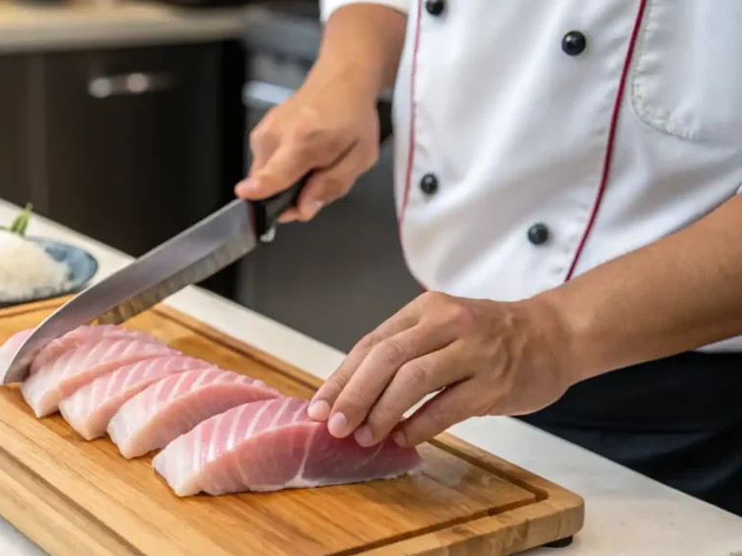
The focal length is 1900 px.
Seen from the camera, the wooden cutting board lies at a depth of 109.6 cm.
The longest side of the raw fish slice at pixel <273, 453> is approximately 15.9 cm.
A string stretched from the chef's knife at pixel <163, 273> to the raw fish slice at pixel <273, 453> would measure 21.1 cm.
